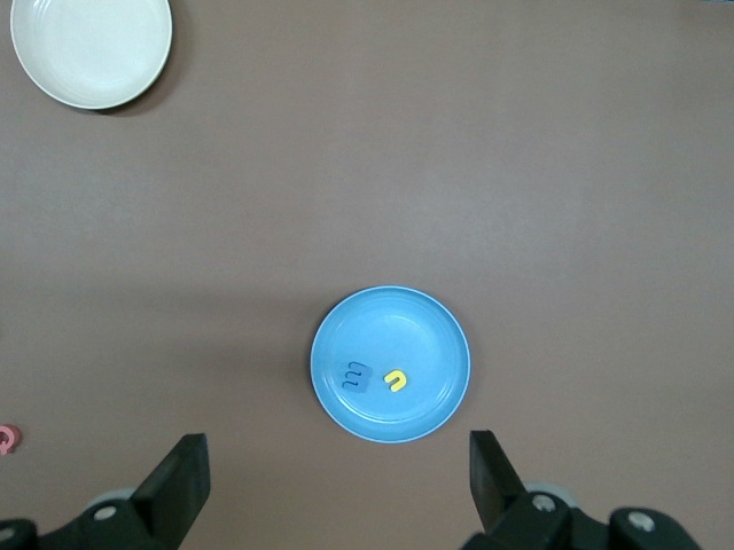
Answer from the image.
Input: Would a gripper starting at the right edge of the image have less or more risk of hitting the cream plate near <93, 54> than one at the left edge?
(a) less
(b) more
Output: a
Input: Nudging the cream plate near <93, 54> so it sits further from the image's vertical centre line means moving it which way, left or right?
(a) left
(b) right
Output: a
